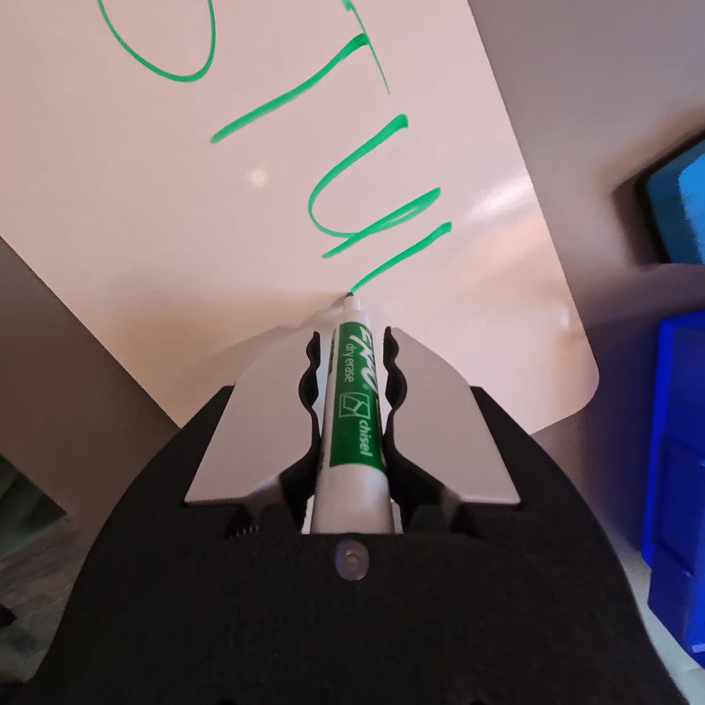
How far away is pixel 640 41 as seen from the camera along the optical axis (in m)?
0.127

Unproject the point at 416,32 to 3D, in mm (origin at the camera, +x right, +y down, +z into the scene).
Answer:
(27, -133, 123)

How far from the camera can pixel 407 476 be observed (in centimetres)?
6.9

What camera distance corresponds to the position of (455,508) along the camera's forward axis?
63mm

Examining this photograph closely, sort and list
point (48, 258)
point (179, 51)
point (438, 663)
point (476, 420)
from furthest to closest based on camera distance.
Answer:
1. point (48, 258)
2. point (179, 51)
3. point (476, 420)
4. point (438, 663)

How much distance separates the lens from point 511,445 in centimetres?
7.4

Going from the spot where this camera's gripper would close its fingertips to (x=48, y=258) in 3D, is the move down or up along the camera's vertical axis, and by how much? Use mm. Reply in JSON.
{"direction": "up", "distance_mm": 39}

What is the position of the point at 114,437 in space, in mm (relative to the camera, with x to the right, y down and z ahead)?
(-145, 52, 180)

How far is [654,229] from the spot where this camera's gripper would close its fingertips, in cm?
16.4

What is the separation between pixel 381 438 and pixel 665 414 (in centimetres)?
19.4

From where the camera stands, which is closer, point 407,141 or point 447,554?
point 447,554

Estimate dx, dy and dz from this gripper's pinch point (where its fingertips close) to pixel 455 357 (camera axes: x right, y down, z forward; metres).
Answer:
(0.059, 0.011, 0.025)

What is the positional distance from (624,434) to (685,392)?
0.187ft

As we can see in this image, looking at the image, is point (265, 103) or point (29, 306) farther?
point (29, 306)

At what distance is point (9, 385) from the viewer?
0.552ft

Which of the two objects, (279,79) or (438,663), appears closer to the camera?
(438,663)

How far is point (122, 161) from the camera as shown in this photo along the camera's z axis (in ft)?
0.442

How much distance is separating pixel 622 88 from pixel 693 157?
43 mm

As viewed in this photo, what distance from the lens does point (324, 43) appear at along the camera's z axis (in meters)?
0.124

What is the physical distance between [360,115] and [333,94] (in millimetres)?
14

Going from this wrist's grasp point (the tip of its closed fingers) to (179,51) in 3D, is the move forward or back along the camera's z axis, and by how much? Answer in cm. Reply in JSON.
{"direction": "back", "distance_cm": 2.1}

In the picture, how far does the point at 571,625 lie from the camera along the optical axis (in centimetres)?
4.2

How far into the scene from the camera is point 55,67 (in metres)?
0.124

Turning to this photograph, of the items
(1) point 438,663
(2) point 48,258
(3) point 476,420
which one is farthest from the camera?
(2) point 48,258

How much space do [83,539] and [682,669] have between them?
165.6 centimetres

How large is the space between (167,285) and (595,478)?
11.38 inches

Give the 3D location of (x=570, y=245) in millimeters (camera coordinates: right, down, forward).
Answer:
(112, -55, 152)
